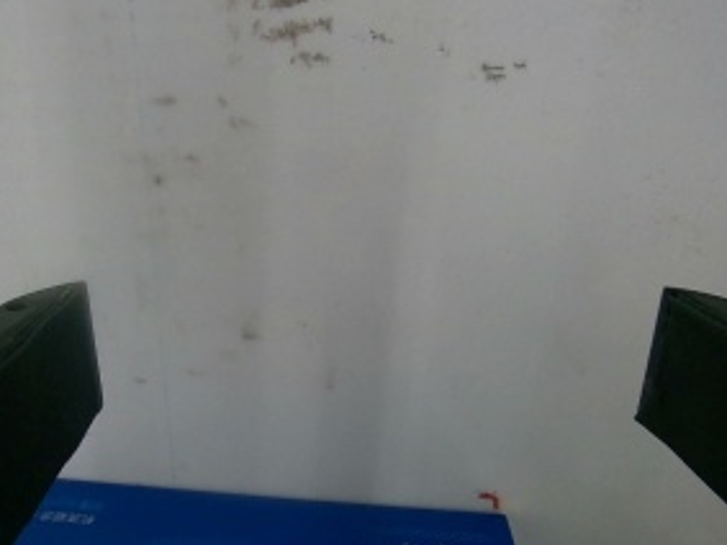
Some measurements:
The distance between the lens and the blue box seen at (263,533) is 0.24 m.
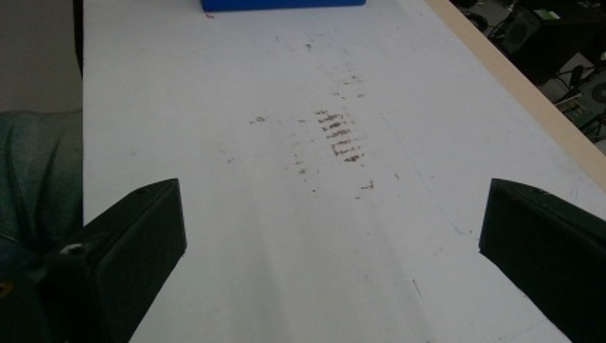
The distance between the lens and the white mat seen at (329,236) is 0.26 m.
